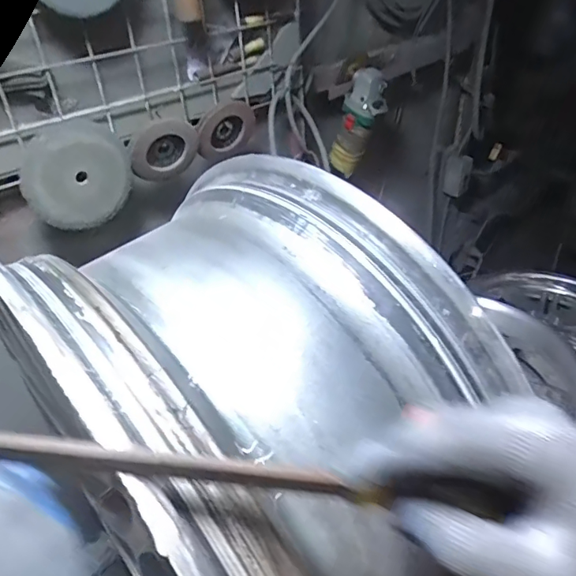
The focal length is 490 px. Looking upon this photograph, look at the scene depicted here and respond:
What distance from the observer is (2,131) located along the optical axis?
51.7cm

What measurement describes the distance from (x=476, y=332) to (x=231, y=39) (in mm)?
524

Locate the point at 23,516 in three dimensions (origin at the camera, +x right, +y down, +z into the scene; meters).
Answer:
(-0.097, 0.083, 0.179)

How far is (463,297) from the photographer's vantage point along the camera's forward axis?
320 millimetres

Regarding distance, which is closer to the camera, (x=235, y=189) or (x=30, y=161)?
(x=235, y=189)

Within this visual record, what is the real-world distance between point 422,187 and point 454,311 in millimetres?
919

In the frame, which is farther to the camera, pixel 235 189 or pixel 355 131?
pixel 355 131

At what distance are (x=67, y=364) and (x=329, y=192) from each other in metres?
0.22

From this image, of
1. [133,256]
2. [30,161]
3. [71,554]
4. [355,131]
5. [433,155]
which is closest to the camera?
[71,554]

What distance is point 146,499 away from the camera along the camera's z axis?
208 millimetres

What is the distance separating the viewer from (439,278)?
0.32 m

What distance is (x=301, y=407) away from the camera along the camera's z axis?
0.950 feet

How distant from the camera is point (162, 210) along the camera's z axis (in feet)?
2.38

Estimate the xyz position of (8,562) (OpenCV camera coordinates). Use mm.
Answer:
(-97, 95, 170)

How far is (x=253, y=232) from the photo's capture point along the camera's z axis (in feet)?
1.21

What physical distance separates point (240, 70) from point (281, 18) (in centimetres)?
9.3

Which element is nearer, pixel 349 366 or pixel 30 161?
pixel 349 366

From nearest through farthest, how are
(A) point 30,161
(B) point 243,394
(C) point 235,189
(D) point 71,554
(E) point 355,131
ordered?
(D) point 71,554
(B) point 243,394
(C) point 235,189
(A) point 30,161
(E) point 355,131

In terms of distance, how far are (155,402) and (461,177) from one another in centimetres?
111.4

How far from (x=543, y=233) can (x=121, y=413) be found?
1680mm

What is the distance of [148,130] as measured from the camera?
0.60 metres

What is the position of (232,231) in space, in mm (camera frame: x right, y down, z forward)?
(-42, -43, 374)

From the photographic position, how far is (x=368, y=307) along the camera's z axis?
0.33m
